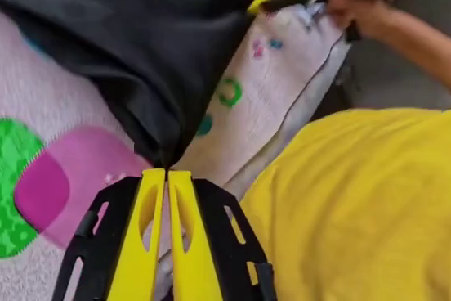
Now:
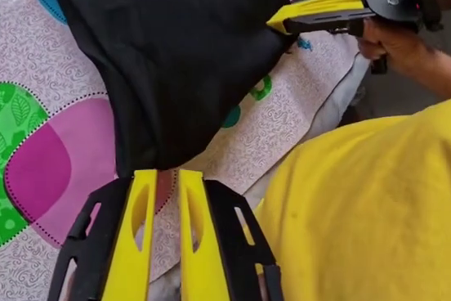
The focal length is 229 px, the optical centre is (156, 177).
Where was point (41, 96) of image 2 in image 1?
[36, 127]
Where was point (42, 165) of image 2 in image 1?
[45, 185]
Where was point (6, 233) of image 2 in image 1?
[21, 243]
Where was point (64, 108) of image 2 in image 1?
[58, 136]
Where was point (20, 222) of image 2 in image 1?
[32, 232]
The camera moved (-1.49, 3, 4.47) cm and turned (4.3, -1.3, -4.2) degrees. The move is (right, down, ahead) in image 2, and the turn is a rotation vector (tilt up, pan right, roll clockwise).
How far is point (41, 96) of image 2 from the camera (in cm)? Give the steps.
Match in image 1: (36, 127)
Lens distortion: too large to triangulate
Depth ≈ 19.8 cm
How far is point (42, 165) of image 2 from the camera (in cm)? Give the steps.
Match in image 1: (45, 185)
Lens distortion: too large to triangulate
Depth ≈ 20.1 cm
